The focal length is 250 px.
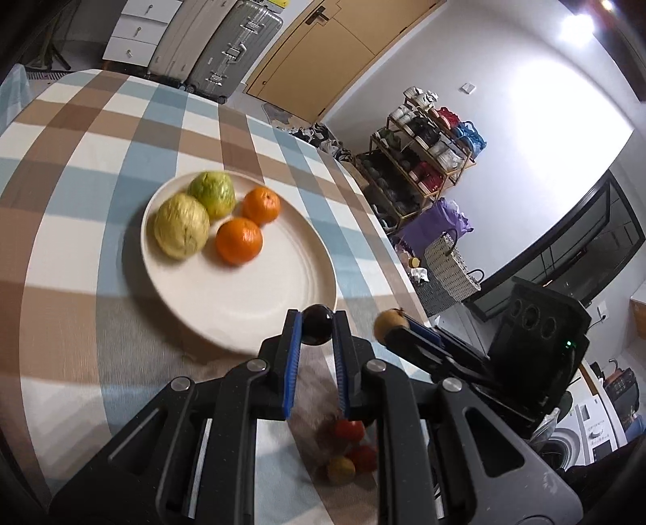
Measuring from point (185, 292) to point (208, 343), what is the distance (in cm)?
5.5

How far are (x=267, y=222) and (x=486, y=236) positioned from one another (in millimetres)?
2138

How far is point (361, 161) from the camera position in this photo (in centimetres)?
230.7

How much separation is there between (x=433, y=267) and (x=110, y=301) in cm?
155.1

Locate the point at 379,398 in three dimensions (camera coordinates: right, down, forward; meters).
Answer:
(0.020, 0.046, 0.067)

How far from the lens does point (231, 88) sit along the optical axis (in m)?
1.581

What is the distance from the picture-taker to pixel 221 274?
0.854 ft

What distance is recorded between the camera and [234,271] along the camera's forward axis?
0.903 ft

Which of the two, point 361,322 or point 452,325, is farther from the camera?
point 452,325

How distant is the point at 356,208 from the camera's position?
652 millimetres

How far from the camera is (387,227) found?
211.0 centimetres

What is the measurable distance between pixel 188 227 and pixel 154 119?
299mm

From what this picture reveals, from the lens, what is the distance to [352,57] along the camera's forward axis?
242.7cm

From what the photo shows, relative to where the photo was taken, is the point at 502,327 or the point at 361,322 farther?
the point at 361,322

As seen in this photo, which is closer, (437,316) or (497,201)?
(497,201)

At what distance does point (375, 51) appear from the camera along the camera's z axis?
2.407 m

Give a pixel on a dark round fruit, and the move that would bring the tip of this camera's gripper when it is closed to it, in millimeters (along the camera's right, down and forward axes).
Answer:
(318,330), offset (1, 14, 20)

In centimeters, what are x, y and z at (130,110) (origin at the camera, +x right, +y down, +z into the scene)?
(-33.0, -25.3, 29.1)
